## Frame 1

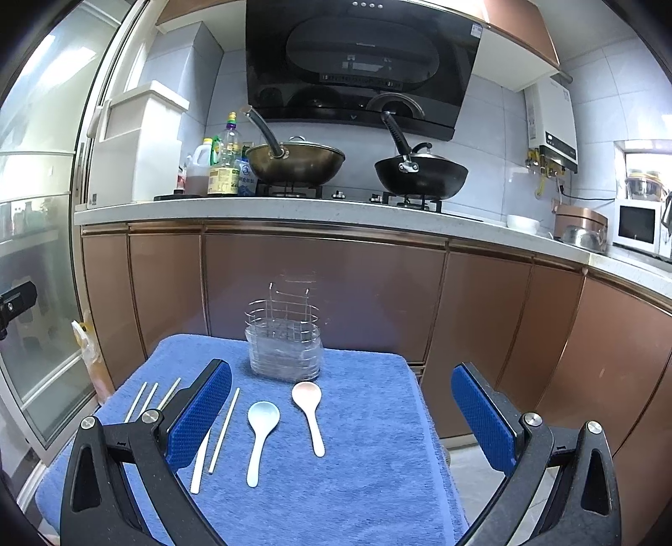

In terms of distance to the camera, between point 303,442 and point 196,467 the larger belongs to point 303,442.
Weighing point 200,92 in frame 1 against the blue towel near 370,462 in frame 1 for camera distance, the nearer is the blue towel near 370,462 in frame 1.
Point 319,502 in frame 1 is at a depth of 23 centimeters.
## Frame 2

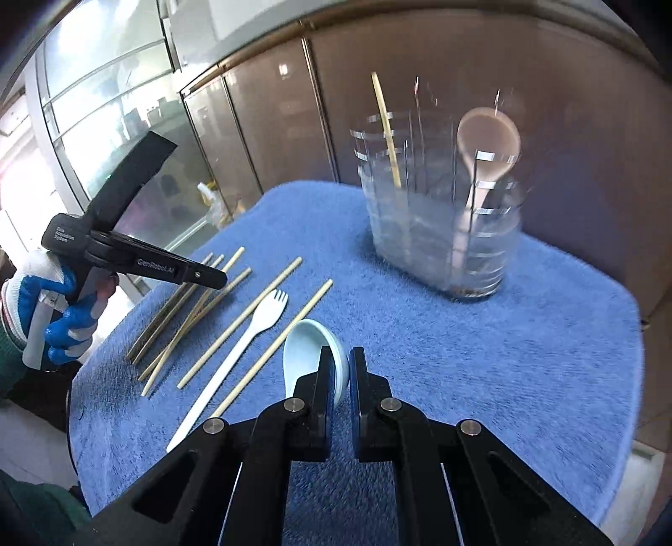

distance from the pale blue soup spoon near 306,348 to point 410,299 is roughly 12 centimeters
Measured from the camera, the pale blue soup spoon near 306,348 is 15 centimeters away.
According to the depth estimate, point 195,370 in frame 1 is 46 centimeters from the camera.
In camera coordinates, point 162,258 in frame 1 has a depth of 53 centimeters.
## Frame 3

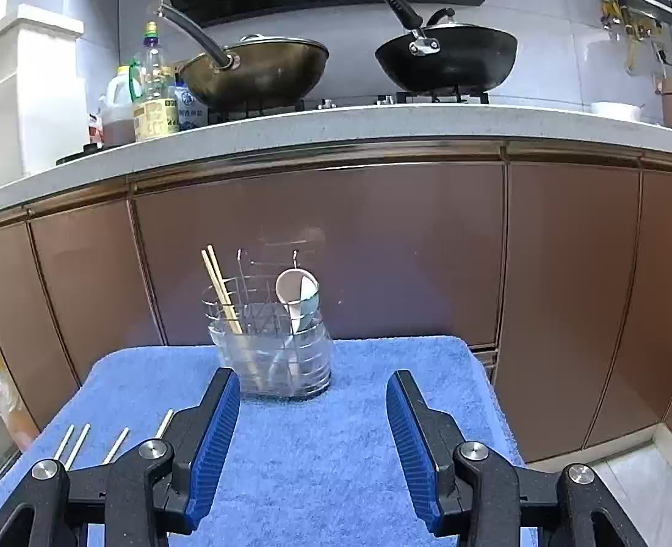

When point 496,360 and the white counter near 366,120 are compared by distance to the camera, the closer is the white counter near 366,120.
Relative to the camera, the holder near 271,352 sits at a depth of 42 centimeters.
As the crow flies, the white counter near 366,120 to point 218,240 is 27 centimeters.
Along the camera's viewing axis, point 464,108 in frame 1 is 93 centimeters out.
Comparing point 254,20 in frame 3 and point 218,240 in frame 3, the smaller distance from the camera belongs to point 218,240 in frame 3.
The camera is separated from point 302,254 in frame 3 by 54 centimeters.
